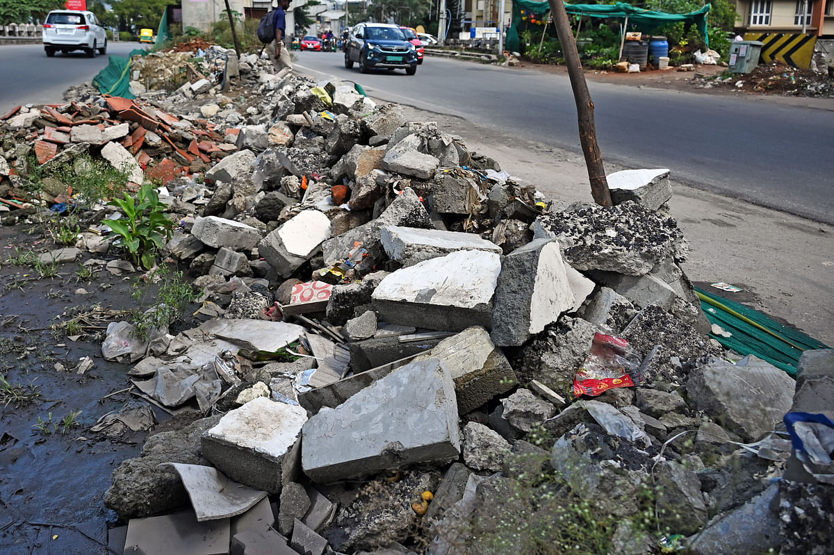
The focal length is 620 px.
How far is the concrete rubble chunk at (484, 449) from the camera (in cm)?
262.3
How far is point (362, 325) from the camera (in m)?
3.420
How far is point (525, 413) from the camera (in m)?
2.752
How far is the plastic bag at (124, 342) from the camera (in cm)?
411.7
